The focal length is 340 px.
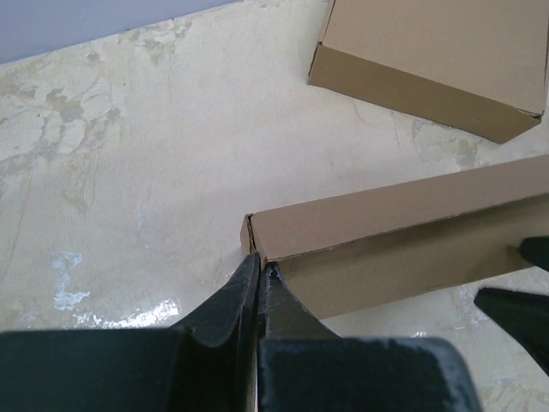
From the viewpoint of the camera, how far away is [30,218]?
34.0cm

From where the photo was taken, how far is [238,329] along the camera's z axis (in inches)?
2.99

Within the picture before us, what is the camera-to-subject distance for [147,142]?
37.3 cm

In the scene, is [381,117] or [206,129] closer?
[206,129]

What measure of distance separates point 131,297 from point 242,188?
158 mm

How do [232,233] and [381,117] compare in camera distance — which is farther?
[381,117]

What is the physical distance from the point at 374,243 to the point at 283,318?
0.378ft

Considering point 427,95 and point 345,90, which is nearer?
point 427,95

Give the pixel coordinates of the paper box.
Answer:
[403,233]

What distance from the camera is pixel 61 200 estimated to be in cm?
34.7

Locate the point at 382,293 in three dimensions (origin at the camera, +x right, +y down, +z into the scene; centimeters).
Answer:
(5.5, 4.6, 18.0)

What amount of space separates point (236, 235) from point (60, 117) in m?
0.239

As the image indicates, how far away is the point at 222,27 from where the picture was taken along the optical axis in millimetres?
422

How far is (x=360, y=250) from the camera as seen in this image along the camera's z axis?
7.18 inches

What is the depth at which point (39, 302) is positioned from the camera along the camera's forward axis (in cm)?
32.1

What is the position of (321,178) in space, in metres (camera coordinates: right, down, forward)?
(0.047, -0.034, 0.383)

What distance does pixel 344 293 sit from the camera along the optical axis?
0.176 m

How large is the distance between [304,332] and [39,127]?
0.438m
